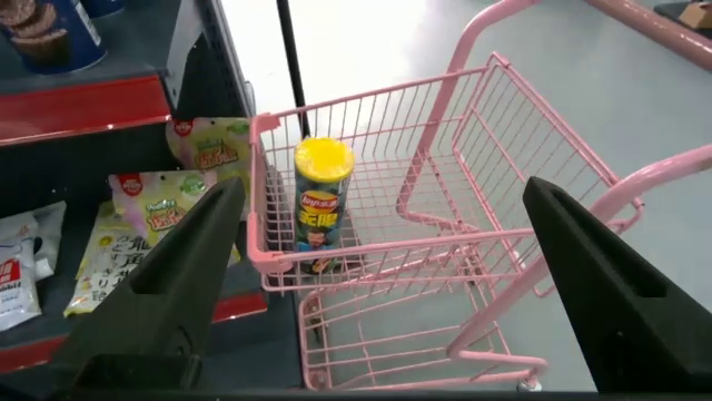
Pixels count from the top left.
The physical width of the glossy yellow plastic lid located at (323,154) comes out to 6.6 cm.
